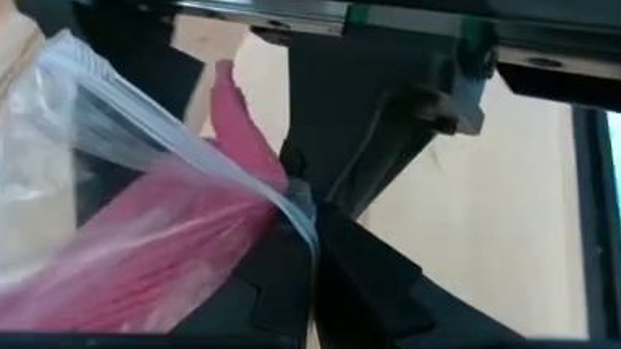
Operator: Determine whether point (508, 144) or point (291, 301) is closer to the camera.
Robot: point (291, 301)
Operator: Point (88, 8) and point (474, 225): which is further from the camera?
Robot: point (474, 225)
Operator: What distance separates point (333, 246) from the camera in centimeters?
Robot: 8.4
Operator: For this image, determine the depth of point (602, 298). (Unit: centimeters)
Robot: 23.9
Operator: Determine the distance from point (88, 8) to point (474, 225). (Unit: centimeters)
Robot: 18.7
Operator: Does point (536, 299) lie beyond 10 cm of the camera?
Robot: yes
